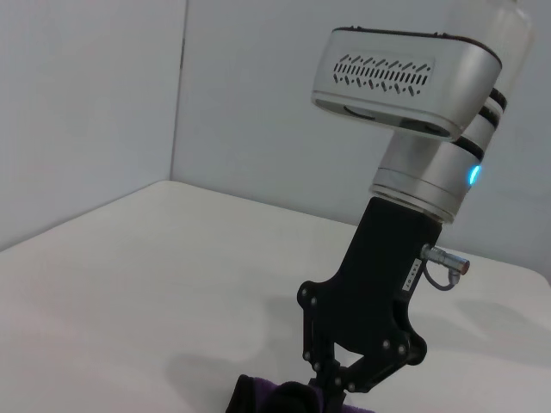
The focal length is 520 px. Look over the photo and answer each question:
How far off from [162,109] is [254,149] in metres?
0.15

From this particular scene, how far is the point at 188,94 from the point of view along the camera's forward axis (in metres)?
0.82

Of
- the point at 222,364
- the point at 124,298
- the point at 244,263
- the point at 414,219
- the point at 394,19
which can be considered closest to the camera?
the point at 414,219

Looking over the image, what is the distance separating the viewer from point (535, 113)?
2.319 ft

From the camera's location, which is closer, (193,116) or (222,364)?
(222,364)

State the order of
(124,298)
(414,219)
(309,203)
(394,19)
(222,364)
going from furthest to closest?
(309,203) → (394,19) → (124,298) → (222,364) → (414,219)

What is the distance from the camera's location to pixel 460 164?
305mm

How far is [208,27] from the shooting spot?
782 mm

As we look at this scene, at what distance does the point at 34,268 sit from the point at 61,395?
0.19 m

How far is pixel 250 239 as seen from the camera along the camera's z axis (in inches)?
26.79

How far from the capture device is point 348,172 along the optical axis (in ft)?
2.60

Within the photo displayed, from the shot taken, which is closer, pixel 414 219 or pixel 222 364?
pixel 414 219

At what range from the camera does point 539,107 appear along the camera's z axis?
0.70 m

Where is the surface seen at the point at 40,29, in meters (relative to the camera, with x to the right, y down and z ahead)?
(-0.223, -0.174, 0.514)

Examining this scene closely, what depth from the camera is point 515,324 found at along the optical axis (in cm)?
58.7

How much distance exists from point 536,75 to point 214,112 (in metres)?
0.45

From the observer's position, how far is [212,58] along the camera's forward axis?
2.604 ft

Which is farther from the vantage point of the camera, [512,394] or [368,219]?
[512,394]

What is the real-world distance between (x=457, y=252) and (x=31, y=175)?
0.58 m

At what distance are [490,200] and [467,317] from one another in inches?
9.39

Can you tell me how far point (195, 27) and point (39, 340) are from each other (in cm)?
53.4

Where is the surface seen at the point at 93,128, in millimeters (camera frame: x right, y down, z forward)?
(-213, -97, 637)

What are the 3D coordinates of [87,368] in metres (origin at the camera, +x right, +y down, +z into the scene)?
(-0.135, 0.118, 0.391)
